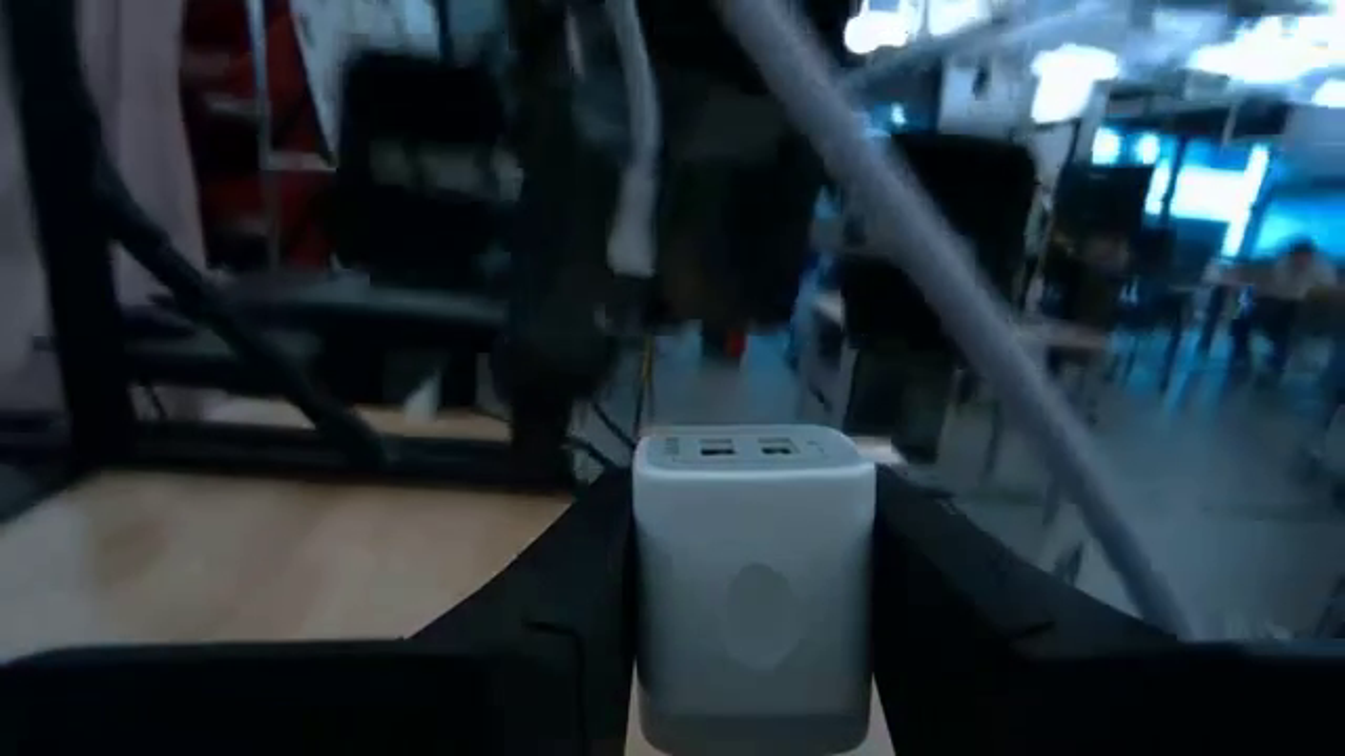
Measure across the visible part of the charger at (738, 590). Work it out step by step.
True span ~ 2.8 cm
Endpoints: (639, 590), (868, 590)
Span in the image = 868 - 639 = 229 px
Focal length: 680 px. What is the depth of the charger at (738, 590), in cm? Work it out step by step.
Distance from the camera = focal length * true span / span in the image = 680 * 2.8 / 229 = 8.3 cm
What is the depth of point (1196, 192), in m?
3.53
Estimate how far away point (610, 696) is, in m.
0.07
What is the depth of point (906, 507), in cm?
8.7
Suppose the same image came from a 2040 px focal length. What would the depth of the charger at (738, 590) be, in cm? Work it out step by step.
Distance from the camera = focal length * true span / span in the image = 2040 * 2.8 / 229 = 24.9 cm
